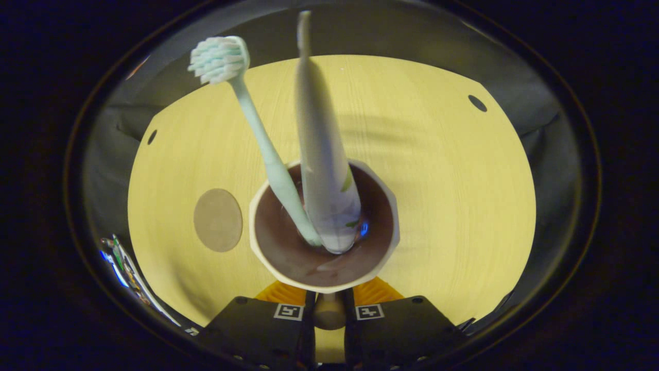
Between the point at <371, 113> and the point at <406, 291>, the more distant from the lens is the point at <371, 113>.
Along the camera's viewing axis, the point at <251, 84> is 23.0 centimetres out.
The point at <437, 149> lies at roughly 19.2 centimetres from the camera.
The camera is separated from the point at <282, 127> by 21.1 centimetres.
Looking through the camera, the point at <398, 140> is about 19.7 centimetres away.
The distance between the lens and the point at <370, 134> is 20.0 centimetres.
